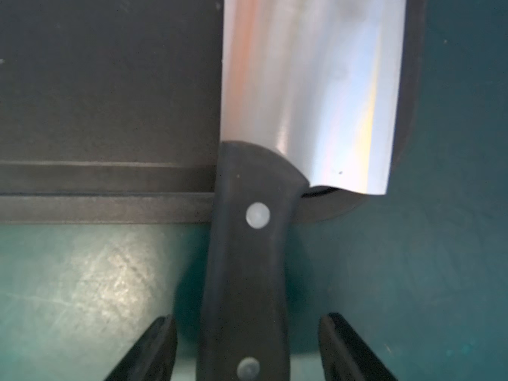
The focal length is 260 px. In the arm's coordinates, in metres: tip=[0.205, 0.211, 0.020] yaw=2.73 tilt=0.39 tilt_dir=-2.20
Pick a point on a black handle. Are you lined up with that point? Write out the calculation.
Black handle: at (243, 358)
Where the gripper would land: (254, 344)
Error right in the picture ≈ -0.005 m
Error up in the picture ≈ 0.003 m
Picture right, in the arm's axes = (cos(yaw), sin(yaw)) = (cos(2.73), sin(2.73)) = (-0.916, 0.400)
Picture up, in the arm's axes = (-sin(yaw), cos(yaw)) = (-0.400, -0.916)
Move = error right × picture right + error up × picture up = -0.005 × (-0.916, 0.400) + 0.003 × (-0.400, -0.916) = (0.003, -0.005) m
New position = tip + move = (0.205, 0.211) + (0.003, -0.005) = (0.208, 0.206) m
Distance to move = √(0.003² + (-0.005)²) = 0.006 m
Lined up (within 0.02 m)? 0.006 < 0.02, so yes
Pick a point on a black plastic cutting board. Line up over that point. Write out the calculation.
Black plastic cutting board: at (49, 81)
Where the gripper would land: (254, 344)
Error right in the picture ≈ -0.072 m
Error up in the picture ≈ 0.087 m
Picture right, in the arm's axes = (cos(yaw), sin(yaw)) = (cos(2.73), sin(2.73)) = (-0.916, 0.400)
Picture up, in the arm's axes = (-sin(yaw), cos(yaw)) = (-0.400, -0.916)
Move = error right × picture right + error up × picture up = -0.072 × (-0.916, 0.400) + 0.087 × (-0.400, -0.916) = (0.031, -0.108) m
New position = tip + move = (0.205, 0.211) + (0.031, -0.108) = (0.236, 0.103) m
Distance to move = √(0.031² + (-0.108)²) = 0.112 m
Lined up before the move (within 0.02 m)? 0.112 ≥ 0.02, so no
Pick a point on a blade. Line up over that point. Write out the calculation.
Blade: at (314, 29)
Where the gripper would land: (254, 344)
Error right in the picture ≈ 0.017 m
Error up in the picture ≈ 0.100 m
Picture right, in the arm's axes = (cos(yaw), sin(yaw)) = (cos(2.73), sin(2.73)) = (-0.916, 0.400)
Picture up, in the arm's axes = (-sin(yaw), cos(yaw)) = (-0.400, -0.916)
Move = error right × picture right + error up × picture up = 0.017 × (-0.916, 0.400) + 0.100 × (-0.400, -0.916) = (-0.056, -0.085) m
New position = tip + move = (0.205, 0.211) + (-0.056, -0.085) = (0.149, 0.126) m
Distance to move = √((-0.056)² + (-0.085)²) = 0.102 m
Lined up before the move (within 0.02 m)? 0.102 ≥ 0.02, so no
